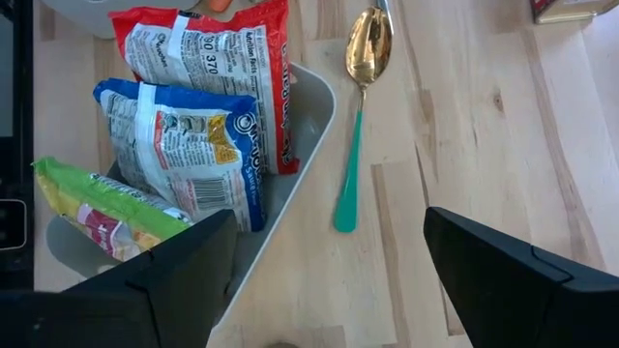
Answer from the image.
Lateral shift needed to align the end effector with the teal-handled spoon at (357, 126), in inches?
Close to 1.4 inches to the right.
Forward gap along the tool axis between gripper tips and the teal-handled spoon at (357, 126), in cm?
Approx. 19.3 centimeters.
